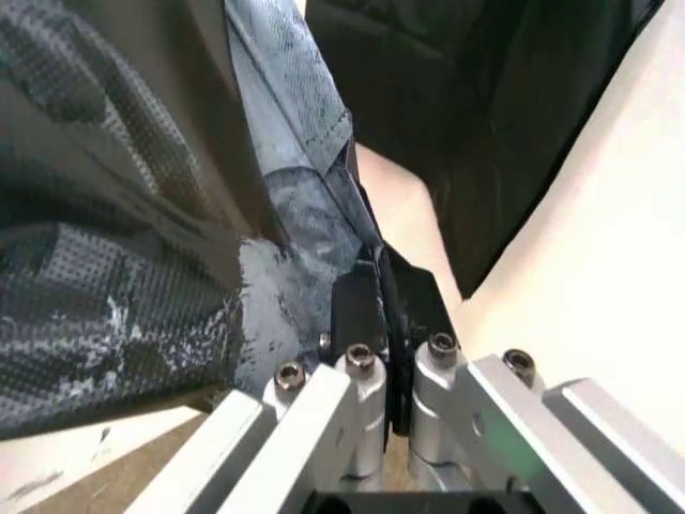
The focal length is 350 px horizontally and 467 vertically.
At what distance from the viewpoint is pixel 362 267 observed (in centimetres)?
13.5

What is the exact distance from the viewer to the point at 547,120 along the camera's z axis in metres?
0.24

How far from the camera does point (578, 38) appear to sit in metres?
0.21

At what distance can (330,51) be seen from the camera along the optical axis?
379 mm

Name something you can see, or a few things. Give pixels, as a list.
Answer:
- bag [305,214]
